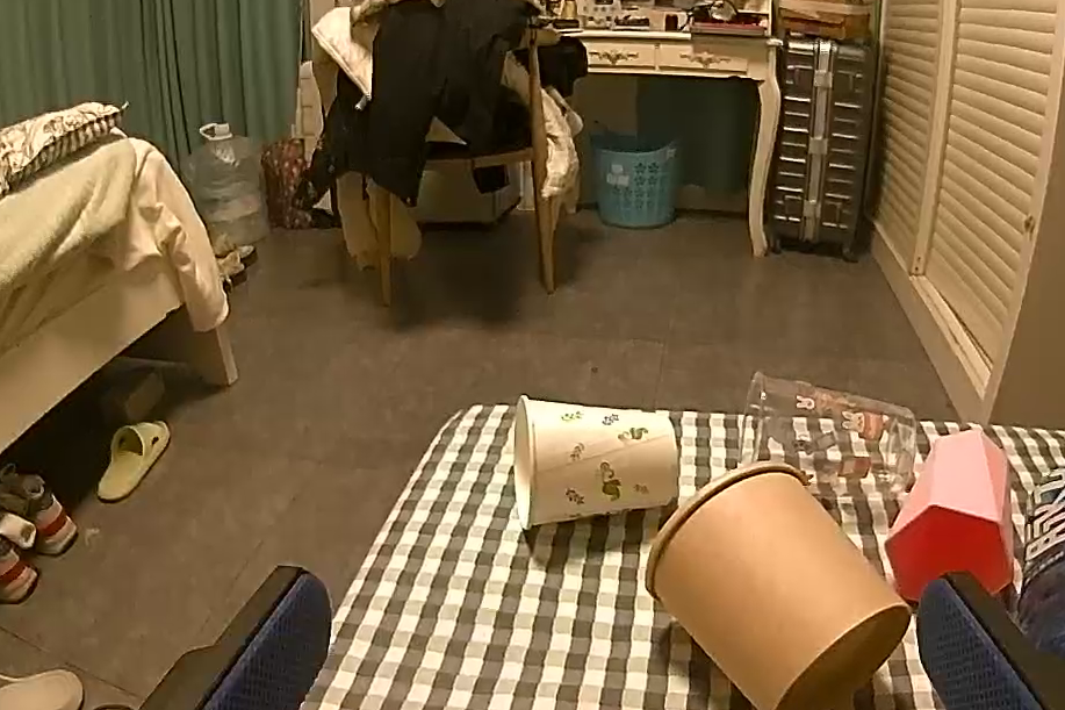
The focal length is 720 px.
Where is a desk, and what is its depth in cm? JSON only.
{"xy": [686, 52], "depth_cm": 203.6}
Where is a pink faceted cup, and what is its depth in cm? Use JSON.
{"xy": [955, 523], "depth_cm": 31.2}
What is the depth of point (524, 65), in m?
1.662
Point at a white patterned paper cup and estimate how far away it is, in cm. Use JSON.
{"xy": [592, 477], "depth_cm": 36.9}
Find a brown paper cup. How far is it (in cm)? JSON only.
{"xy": [771, 603], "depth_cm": 25.9}
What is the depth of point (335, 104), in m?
1.635
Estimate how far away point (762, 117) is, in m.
2.101
